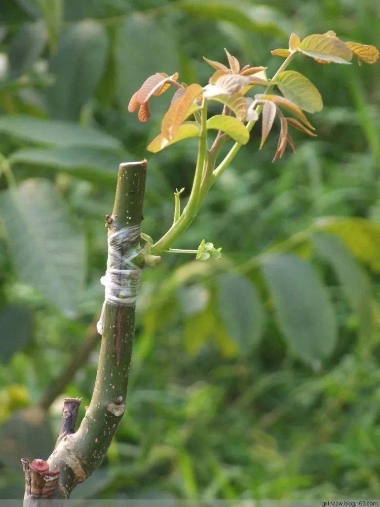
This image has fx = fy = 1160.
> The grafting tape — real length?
Roughly 6.8 cm.
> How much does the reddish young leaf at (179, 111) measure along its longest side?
It's about 3.6 cm long.
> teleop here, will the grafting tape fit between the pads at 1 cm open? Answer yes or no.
No.
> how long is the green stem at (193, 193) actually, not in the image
About 9.7 cm.
